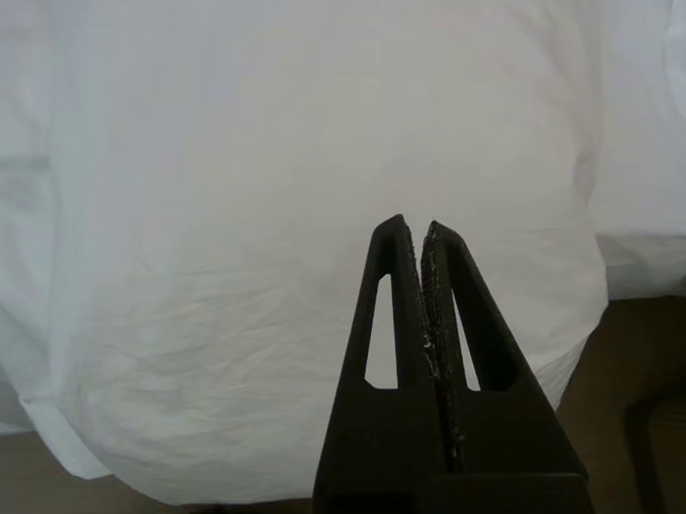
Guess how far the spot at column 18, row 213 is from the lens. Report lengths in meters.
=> 0.352 m
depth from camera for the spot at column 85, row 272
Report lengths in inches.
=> 12.5 in
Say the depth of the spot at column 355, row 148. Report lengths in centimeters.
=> 31.0 cm
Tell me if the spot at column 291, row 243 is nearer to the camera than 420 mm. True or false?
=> true
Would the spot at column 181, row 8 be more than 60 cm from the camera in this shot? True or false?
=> false
